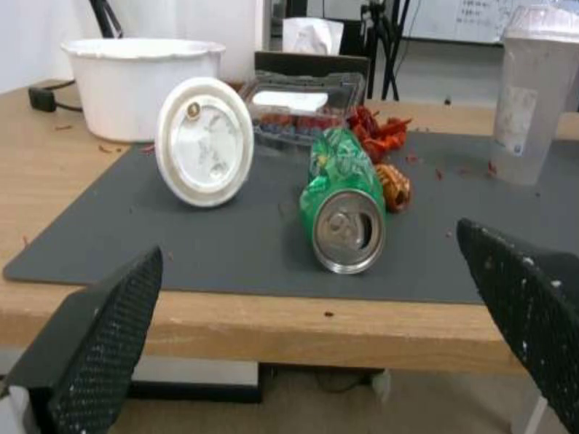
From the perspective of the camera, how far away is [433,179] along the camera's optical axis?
44.5 cm

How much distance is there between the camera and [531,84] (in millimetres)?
412

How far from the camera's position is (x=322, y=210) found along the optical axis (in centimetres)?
26.0

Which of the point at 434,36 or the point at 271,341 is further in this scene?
the point at 434,36

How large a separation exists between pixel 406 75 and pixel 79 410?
293.1 cm

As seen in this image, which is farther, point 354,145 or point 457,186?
point 457,186

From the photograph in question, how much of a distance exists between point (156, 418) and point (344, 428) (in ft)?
1.913

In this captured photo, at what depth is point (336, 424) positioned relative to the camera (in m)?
1.115

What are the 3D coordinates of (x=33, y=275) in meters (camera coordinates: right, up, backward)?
(-0.184, -0.032, -0.247)

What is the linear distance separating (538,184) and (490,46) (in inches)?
96.86

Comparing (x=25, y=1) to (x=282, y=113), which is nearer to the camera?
(x=282, y=113)

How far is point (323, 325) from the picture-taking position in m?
0.230

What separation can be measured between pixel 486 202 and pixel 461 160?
4.94 inches

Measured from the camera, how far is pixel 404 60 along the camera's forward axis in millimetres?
2676

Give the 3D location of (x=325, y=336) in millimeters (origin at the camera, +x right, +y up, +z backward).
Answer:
(23, -57, -228)

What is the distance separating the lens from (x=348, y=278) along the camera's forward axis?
269mm

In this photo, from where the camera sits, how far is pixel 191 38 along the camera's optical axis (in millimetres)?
758
